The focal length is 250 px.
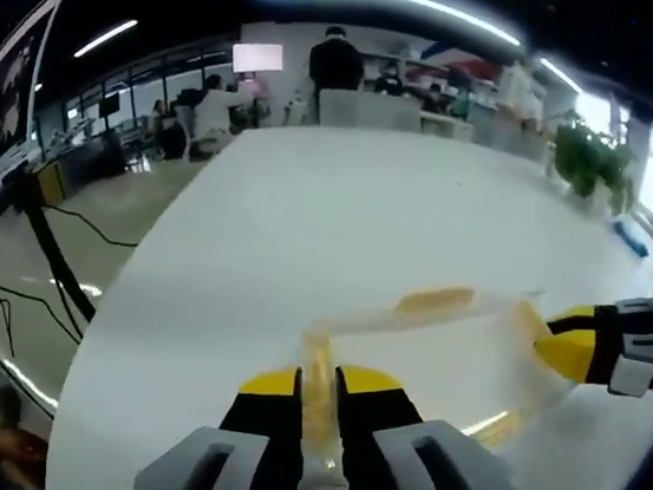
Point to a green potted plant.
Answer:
[576, 156]

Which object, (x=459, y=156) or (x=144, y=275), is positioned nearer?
(x=144, y=275)

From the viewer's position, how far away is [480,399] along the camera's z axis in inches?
4.56

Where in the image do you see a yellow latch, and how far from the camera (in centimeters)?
(317, 374), 13.1 centimeters

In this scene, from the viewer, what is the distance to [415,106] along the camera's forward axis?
913mm

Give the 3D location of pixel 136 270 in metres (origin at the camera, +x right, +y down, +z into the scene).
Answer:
(-0.199, 0.026, 0.206)

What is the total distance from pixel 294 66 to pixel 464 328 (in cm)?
493.6

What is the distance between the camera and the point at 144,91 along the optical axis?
3442 mm

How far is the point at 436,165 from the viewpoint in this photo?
0.524 m

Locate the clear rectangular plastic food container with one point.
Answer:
[429, 357]

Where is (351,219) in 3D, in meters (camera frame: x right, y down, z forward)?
(0.029, -0.031, 0.295)

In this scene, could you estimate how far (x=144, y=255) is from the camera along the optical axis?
0.227 m

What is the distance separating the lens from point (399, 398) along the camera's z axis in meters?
0.072

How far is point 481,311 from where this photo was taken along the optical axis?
0.584 feet

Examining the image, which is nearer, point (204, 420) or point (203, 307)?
point (204, 420)

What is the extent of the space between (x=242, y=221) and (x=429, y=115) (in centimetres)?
335.2

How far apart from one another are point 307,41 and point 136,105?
3.736 metres

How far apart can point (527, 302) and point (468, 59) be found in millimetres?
6148

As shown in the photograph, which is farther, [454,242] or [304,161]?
[304,161]

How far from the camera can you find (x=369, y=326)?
0.558 ft
